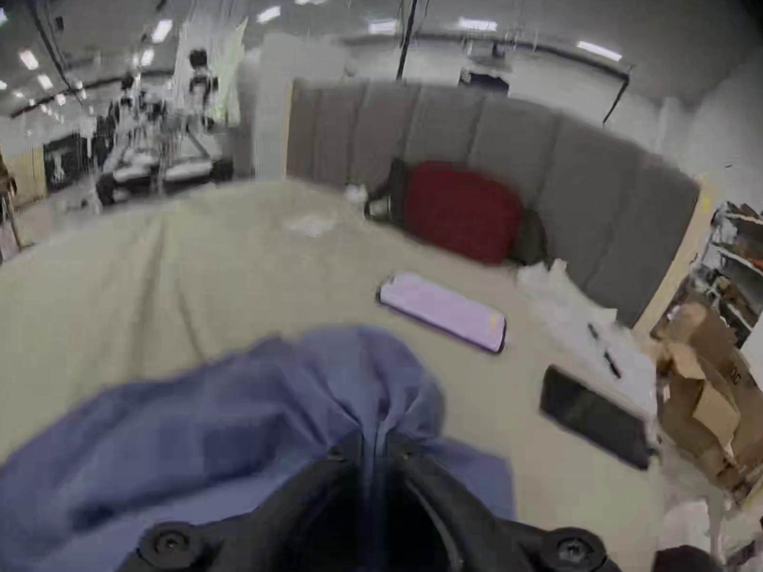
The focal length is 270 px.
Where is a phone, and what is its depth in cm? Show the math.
Pixel: (443, 309)
Endpoints: (382, 282), (505, 337)
Span in the image = sqrt((505 - 382)^2 + (337 - 282)^2) = 135 px
Physical span: about 15.7 cm
Depth = focal length * physical span / span in the image = 270 * 15.7 / 135 = 31.4 cm
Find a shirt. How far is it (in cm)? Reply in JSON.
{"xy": [213, 422], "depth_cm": 13.1}
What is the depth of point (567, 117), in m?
0.320
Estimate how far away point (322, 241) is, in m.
0.410
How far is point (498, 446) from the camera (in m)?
0.181
